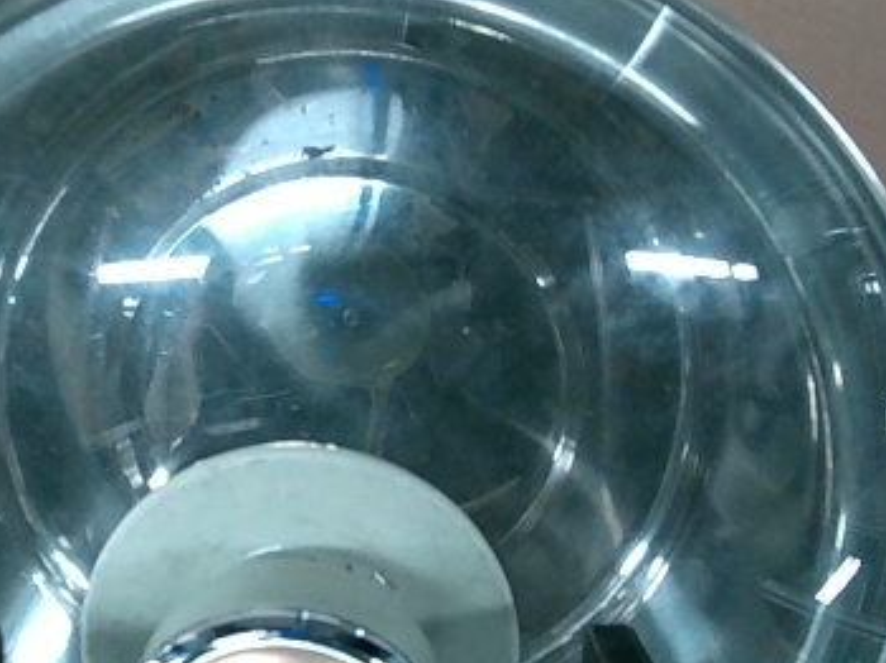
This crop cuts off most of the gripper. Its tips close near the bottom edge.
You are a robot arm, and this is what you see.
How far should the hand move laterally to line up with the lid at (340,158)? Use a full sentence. Relative to the jaws, the side-to-side position of the lid is 0.3 in to the right.
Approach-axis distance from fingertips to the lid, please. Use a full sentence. The along-axis distance from the fingertips to the lid works out to 1.3 in.
